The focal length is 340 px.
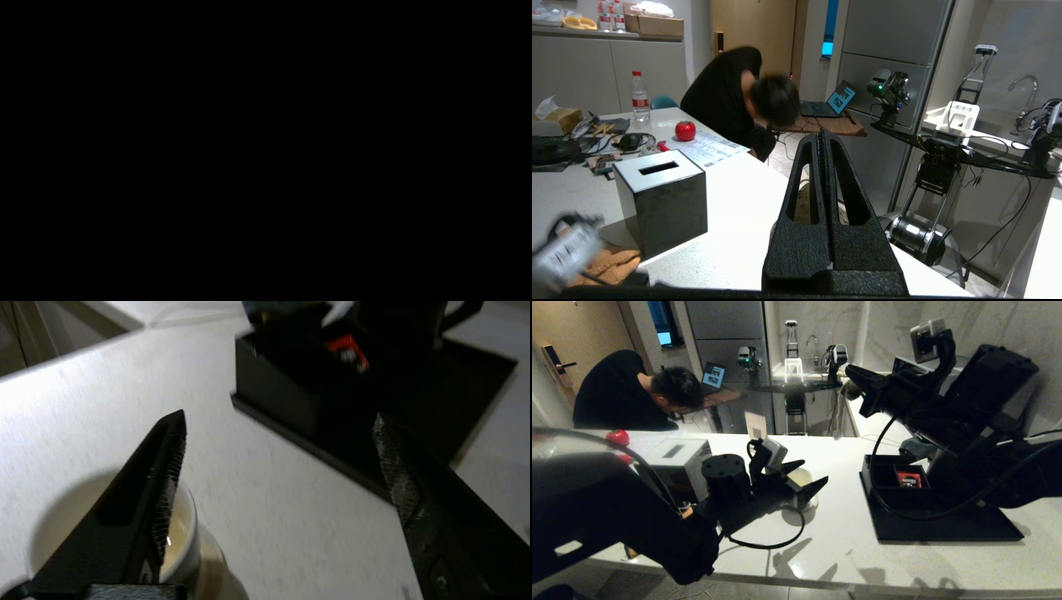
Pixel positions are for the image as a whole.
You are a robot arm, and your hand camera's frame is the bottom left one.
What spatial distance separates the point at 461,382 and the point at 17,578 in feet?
1.778

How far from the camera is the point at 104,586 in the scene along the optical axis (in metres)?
0.063

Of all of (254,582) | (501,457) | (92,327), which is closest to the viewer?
(254,582)

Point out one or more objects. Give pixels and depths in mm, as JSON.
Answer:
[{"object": "cup", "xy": [184, 546], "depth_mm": 178}]

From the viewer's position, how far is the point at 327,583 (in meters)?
0.267

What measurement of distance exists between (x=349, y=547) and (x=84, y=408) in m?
0.347

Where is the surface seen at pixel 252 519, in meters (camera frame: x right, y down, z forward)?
(-0.011, 0.062, 0.306)

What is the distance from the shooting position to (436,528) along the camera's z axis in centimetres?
8.7

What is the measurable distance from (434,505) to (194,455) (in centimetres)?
29.7

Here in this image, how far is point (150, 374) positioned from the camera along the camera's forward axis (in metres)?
0.470

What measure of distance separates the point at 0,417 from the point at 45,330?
975 millimetres

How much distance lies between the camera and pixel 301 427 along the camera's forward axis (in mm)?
350

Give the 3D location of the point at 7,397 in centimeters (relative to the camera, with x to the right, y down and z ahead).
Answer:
(-33.5, -6.9, 42.0)

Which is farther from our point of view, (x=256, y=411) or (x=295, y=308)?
(x=295, y=308)

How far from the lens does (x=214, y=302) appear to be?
0.660 meters

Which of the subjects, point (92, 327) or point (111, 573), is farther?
point (92, 327)

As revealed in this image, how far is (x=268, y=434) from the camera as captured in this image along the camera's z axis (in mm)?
387

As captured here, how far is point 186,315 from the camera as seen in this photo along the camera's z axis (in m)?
0.616
